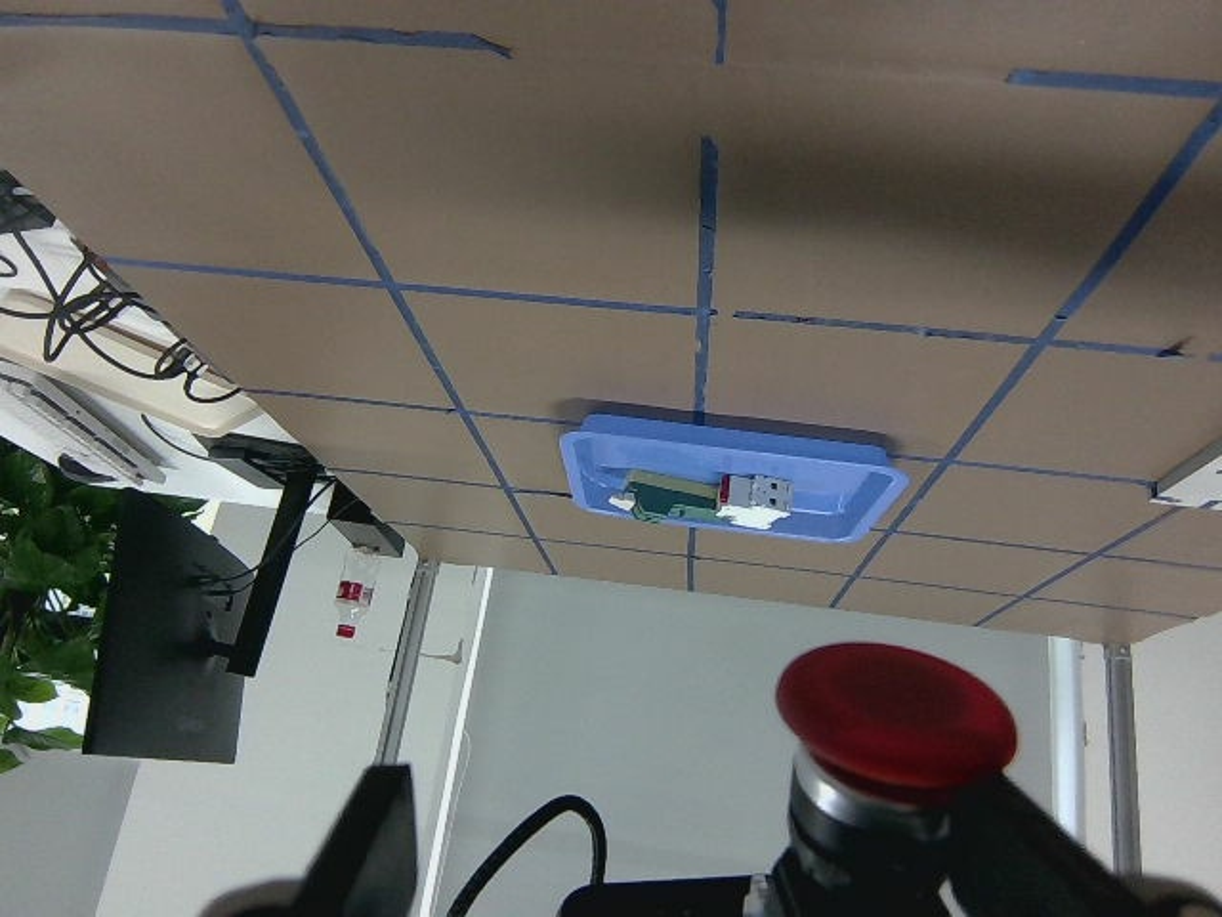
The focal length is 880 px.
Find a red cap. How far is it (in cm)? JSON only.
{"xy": [888, 717], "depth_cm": 14.7}
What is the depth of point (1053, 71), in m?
0.41
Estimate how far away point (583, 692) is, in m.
2.33
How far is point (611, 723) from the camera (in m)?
2.29
